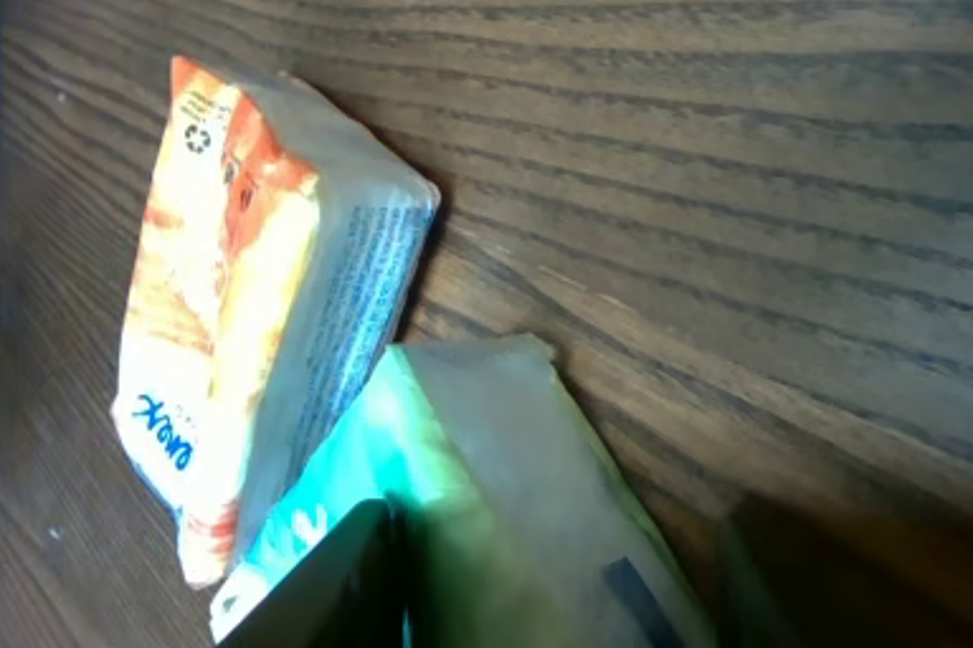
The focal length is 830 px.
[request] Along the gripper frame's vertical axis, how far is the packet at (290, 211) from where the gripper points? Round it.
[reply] Up by 3 cm.
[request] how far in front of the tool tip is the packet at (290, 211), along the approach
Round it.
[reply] About 3 cm.
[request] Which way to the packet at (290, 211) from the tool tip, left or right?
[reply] Left.
